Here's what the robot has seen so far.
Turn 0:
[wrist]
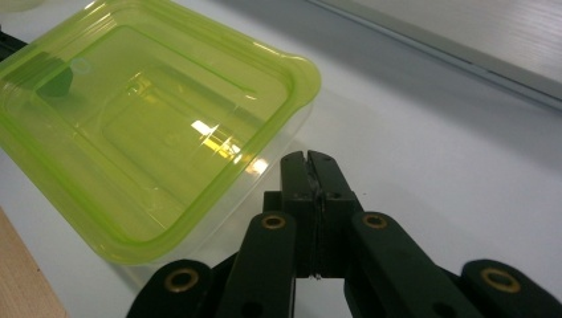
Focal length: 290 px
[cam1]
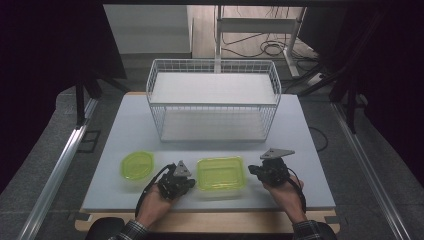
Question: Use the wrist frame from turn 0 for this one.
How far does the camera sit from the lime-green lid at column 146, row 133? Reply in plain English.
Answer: I'd estimate 185 mm.

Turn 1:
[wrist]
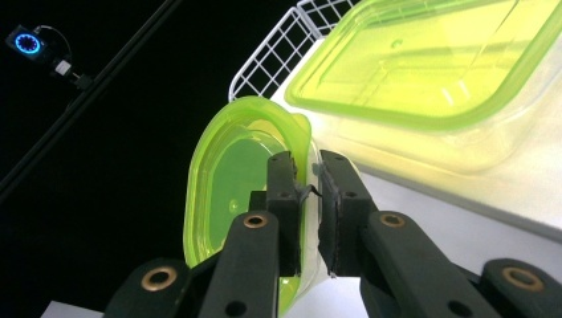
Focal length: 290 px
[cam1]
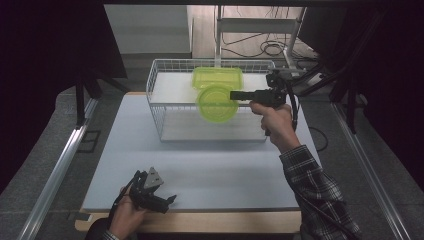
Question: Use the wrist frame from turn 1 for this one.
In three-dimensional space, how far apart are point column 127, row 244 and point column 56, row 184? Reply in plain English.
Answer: It comes to 342 mm.

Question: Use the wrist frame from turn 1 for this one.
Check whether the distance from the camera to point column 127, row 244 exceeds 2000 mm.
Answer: No.

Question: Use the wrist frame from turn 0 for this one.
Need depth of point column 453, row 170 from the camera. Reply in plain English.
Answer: The camera is 153 mm from point column 453, row 170.

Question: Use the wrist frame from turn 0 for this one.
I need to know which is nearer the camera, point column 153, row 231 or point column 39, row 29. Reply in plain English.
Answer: It's point column 153, row 231.

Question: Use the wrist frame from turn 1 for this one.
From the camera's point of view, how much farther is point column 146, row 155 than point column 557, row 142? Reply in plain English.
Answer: Estimated 974 mm.

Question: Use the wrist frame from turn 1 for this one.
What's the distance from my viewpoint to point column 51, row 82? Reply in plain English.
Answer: It's 928 mm away.

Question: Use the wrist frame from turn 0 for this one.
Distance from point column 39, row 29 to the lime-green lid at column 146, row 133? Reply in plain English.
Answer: 169 mm or so.

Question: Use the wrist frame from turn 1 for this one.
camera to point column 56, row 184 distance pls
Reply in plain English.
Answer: Estimated at 976 mm.

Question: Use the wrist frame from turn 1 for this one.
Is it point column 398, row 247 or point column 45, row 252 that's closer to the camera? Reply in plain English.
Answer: point column 398, row 247

